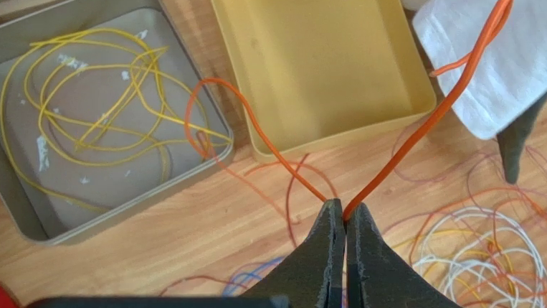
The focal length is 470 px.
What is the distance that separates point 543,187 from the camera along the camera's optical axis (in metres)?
0.484

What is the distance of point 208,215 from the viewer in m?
0.462

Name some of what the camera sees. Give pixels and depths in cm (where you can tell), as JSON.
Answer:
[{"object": "yellow tray", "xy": [314, 43], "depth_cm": 49.8}, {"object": "orange cable", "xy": [446, 105]}]

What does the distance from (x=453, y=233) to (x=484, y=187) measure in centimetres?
6.3

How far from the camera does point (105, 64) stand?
48.2 cm

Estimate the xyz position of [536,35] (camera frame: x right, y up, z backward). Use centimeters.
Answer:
(13.2, 6.0, -21.5)

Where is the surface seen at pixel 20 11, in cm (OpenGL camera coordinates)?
(-22.8, 13.1, -46.4)

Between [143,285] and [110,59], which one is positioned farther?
[110,59]

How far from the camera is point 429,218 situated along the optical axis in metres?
0.472

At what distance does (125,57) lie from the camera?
48.5cm

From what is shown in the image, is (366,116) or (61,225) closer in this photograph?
(61,225)

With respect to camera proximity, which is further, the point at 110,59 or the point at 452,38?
the point at 110,59

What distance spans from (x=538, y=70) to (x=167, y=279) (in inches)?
14.23

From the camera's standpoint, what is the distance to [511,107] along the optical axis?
0.852 feet

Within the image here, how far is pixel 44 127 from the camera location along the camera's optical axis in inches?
18.43

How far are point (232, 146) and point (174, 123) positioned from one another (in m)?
0.086

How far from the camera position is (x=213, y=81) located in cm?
48.5

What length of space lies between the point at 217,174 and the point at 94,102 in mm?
134
